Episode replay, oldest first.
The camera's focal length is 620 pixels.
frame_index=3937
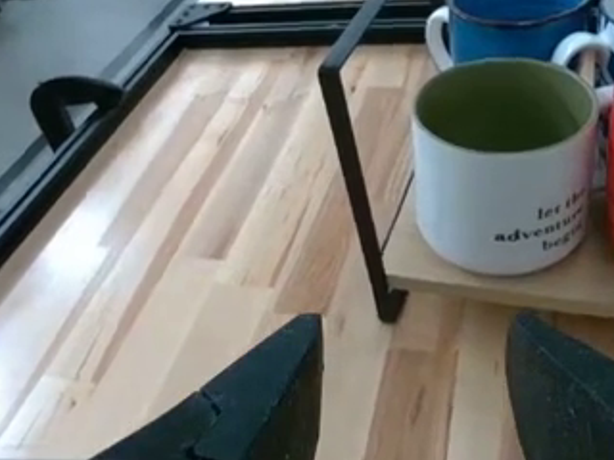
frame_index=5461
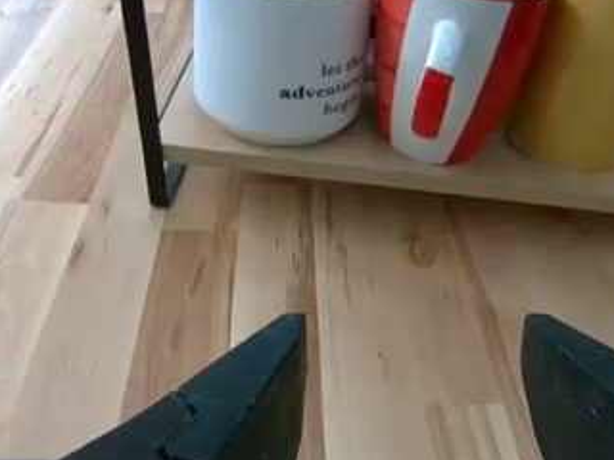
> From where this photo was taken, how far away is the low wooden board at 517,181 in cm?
36.3 cm
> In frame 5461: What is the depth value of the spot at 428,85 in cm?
28.7 cm
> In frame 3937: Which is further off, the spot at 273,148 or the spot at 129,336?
the spot at 273,148
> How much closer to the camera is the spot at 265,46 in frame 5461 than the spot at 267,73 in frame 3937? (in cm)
35.7 cm
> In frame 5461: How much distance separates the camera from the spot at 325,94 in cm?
34.0 cm
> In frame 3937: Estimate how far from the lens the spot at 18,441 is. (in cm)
38.5 cm
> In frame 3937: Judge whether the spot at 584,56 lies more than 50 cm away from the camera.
nope
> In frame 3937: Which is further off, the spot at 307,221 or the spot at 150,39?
the spot at 150,39
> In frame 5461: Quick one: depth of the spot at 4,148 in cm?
41.6 cm
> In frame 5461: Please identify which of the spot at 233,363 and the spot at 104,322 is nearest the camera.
the spot at 233,363
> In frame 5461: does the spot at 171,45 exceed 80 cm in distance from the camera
nope
